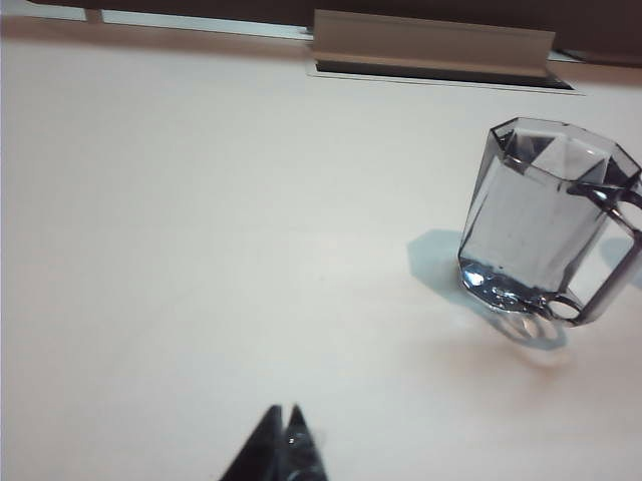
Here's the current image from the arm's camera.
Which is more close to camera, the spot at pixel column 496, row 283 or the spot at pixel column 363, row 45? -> The spot at pixel column 496, row 283
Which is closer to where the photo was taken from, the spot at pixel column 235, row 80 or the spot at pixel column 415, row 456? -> The spot at pixel column 415, row 456
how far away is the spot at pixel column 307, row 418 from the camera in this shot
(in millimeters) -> 224 millimetres
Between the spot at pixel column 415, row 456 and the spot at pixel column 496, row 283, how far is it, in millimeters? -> 120 millimetres
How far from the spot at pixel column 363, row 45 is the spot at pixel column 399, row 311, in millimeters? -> 511 millimetres
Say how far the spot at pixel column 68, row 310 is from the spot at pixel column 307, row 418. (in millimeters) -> 150 millimetres
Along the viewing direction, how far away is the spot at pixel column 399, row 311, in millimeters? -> 285 millimetres
